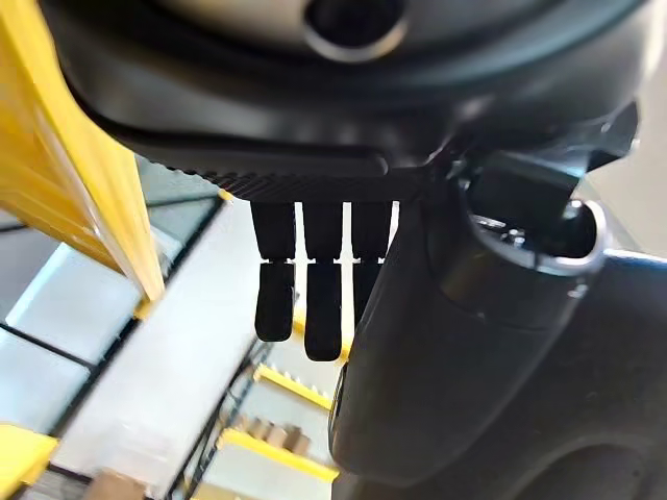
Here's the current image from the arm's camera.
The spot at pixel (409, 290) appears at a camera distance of 7.1 cm.
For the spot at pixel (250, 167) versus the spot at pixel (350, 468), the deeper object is the spot at pixel (350, 468).
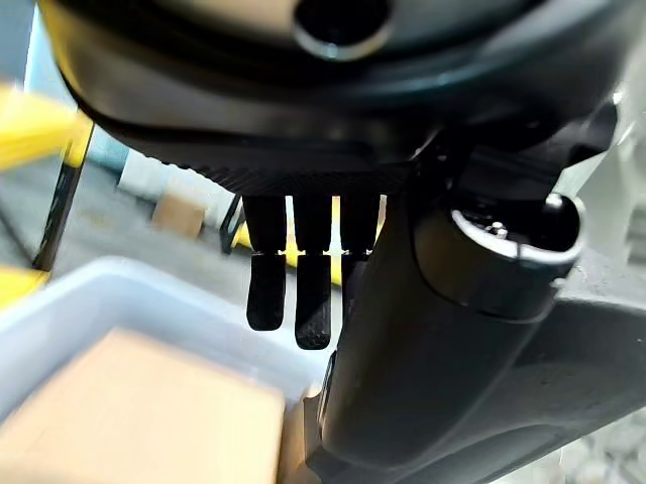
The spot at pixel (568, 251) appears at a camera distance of 6.3 cm.
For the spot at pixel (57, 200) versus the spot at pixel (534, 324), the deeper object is the spot at pixel (57, 200).
